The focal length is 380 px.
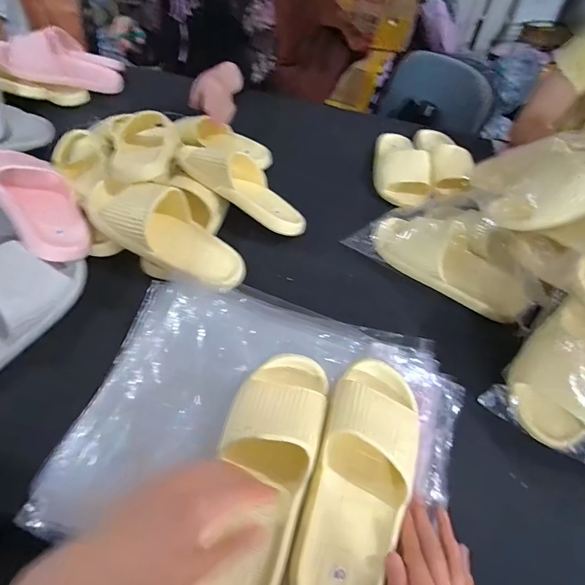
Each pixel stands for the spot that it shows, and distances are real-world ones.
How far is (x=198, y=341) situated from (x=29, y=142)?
0.58 m

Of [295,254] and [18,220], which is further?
[295,254]

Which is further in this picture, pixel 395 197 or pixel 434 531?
pixel 395 197

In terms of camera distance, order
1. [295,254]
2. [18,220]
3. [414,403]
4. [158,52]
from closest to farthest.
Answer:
[414,403], [18,220], [295,254], [158,52]

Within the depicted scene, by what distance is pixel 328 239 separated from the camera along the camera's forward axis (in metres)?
0.68

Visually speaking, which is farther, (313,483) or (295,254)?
(295,254)

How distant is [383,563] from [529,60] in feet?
7.55

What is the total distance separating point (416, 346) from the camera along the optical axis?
495 mm

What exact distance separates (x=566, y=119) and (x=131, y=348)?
1.05 meters

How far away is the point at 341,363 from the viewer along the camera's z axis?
48.7 cm

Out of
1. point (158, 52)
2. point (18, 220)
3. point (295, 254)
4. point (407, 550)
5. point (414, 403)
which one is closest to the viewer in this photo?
point (407, 550)

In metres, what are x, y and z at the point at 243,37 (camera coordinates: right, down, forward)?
(-0.135, -0.704, 1.047)

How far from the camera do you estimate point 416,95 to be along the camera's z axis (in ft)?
4.39

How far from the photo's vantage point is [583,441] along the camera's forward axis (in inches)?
17.65

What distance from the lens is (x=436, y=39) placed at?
2357 mm

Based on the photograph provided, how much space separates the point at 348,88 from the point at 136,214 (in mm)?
1807

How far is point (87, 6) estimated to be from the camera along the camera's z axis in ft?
4.67

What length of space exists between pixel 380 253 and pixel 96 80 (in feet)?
2.66

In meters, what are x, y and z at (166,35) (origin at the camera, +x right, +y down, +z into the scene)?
(-0.389, -0.791, 1.168)

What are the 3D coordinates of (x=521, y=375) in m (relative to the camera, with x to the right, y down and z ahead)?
(0.289, 0.105, 0.478)

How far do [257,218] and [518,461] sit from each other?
0.59m

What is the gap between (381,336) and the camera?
510 millimetres

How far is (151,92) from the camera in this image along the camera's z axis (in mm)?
1342
